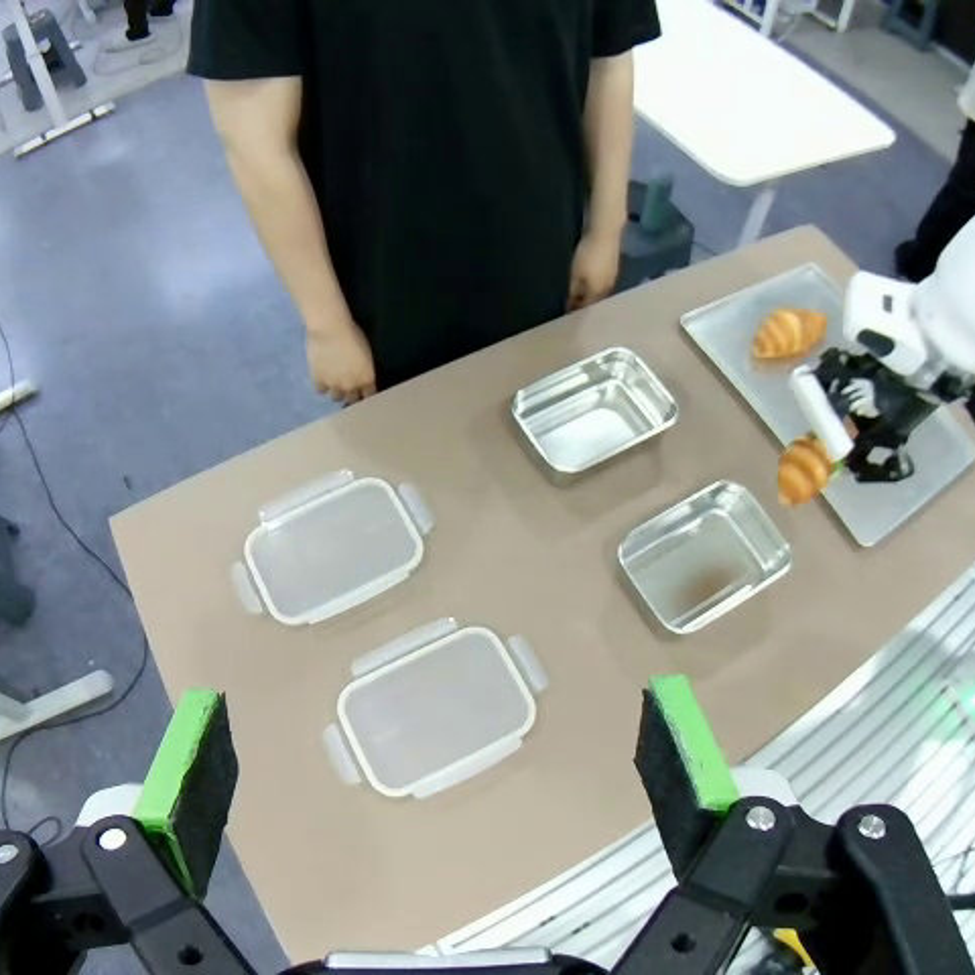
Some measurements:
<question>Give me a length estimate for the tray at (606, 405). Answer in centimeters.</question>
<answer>17.8 centimeters</answer>
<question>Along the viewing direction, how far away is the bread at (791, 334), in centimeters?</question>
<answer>92.4 centimeters</answer>
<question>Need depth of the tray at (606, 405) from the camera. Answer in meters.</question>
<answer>0.924 meters</answer>
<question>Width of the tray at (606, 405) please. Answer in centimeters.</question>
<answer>12.3 centimeters</answer>
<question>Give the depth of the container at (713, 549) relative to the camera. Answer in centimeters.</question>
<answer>82.1 centimeters</answer>
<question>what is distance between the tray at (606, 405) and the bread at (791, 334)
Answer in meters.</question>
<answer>0.294 meters</answer>
